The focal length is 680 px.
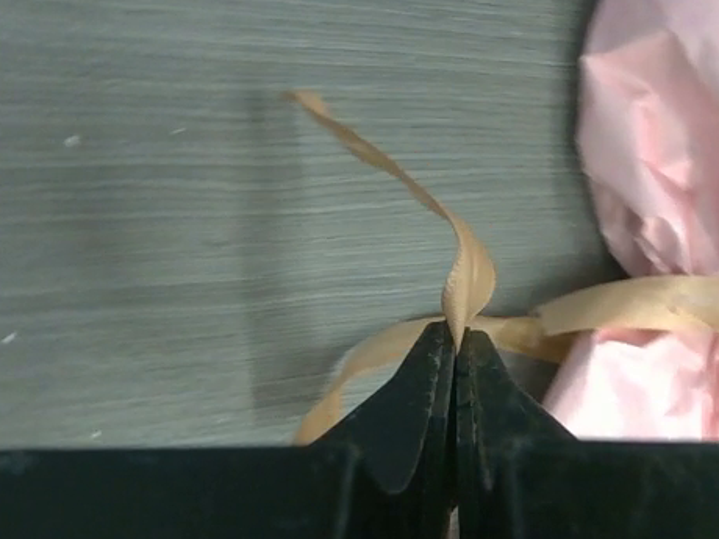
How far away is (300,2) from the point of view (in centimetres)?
28.4

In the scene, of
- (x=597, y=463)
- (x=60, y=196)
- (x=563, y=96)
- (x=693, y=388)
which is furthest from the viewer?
(x=563, y=96)

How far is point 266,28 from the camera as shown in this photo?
0.918 feet

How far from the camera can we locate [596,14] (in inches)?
12.11

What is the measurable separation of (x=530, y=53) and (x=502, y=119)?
0.037 meters

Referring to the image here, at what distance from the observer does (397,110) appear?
297 millimetres

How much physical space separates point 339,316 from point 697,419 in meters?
0.167

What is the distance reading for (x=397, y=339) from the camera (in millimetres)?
299

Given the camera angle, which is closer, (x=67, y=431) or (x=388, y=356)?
(x=67, y=431)

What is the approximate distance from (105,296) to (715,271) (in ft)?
0.846

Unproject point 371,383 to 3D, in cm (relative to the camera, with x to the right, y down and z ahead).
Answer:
(0.6, 4.9, 29.7)

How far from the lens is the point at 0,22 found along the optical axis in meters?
0.254

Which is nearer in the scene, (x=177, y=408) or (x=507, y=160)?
(x=177, y=408)

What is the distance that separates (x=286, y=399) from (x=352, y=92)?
0.132m

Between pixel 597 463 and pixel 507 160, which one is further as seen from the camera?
pixel 507 160

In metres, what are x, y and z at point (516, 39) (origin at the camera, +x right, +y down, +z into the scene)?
(0.075, -0.110, 0.314)

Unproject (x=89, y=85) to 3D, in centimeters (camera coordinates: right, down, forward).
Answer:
(-9.7, -6.8, 26.2)

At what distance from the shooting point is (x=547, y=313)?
0.304 metres

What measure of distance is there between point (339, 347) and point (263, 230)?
0.059m

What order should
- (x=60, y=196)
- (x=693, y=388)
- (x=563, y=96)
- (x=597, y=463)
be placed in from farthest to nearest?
(x=563, y=96), (x=693, y=388), (x=60, y=196), (x=597, y=463)

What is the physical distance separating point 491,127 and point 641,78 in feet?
0.237

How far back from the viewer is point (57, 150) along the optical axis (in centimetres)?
26.0

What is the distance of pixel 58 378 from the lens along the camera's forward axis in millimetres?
262
